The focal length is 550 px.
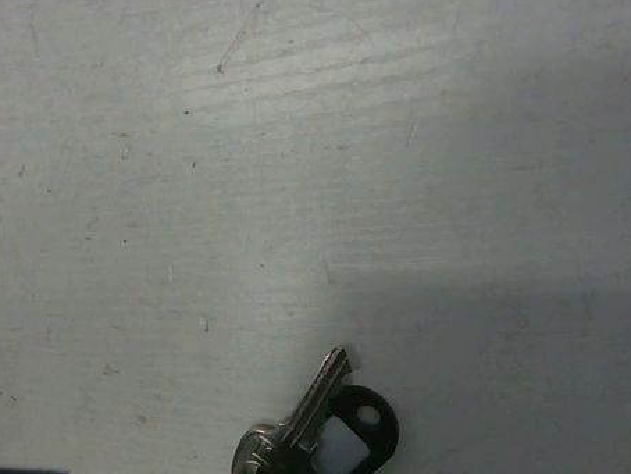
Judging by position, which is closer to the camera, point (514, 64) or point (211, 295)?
point (514, 64)

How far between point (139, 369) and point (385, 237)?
86 millimetres

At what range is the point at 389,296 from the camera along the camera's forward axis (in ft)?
0.430

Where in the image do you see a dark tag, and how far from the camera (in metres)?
[355, 441], 0.143 metres

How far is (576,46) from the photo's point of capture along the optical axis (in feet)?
0.341

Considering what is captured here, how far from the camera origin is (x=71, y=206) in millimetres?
151

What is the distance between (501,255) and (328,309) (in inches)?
1.69

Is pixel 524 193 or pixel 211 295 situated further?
pixel 211 295

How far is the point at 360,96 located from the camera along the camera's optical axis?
0.390 ft

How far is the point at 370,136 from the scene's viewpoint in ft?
0.397

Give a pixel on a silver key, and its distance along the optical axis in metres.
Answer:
(316, 405), 0.142 metres

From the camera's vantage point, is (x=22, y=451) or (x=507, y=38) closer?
(x=507, y=38)

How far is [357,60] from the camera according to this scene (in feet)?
0.383

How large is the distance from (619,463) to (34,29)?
0.177m

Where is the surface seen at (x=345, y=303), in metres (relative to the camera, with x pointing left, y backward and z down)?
(-0.007, -0.135, 0.016)

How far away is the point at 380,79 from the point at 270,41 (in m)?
0.026

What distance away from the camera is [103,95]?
0.451 feet

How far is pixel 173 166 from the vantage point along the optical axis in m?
0.138

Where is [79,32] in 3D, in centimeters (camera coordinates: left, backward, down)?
(6.0, -13.4, -5.2)
